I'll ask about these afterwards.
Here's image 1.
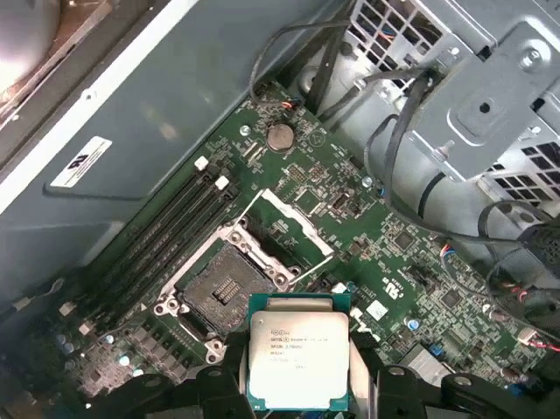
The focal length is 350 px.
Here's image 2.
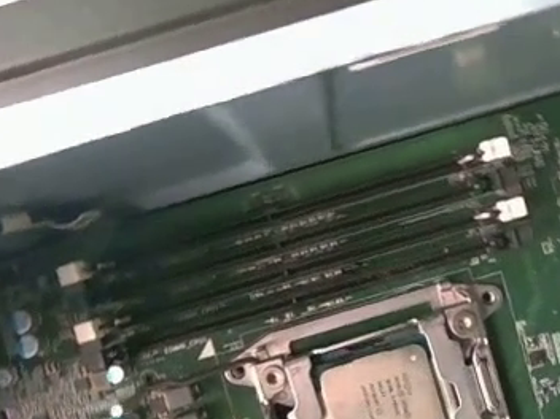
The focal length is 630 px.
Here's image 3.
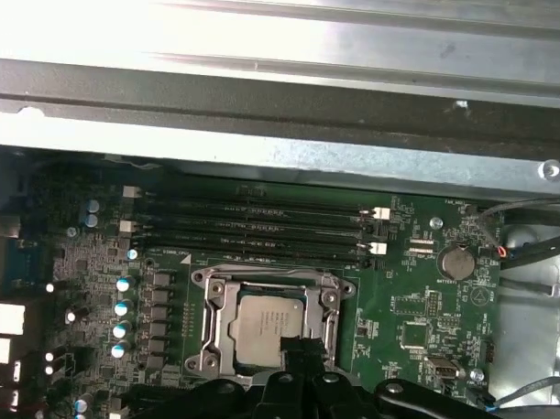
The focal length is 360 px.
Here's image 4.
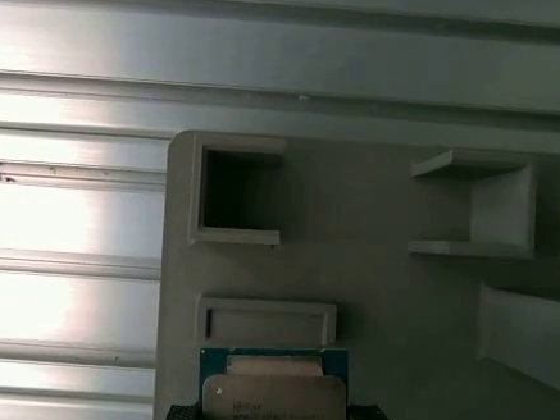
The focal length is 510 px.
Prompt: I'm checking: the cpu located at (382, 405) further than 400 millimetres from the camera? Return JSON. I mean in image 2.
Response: {"result": false}

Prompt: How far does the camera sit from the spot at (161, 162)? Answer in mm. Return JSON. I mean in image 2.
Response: {"result_mm": 174}

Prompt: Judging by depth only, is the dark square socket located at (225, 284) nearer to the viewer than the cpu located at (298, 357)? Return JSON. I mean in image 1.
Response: {"result": false}

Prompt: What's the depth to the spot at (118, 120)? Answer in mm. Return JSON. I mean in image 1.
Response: {"result_mm": 154}

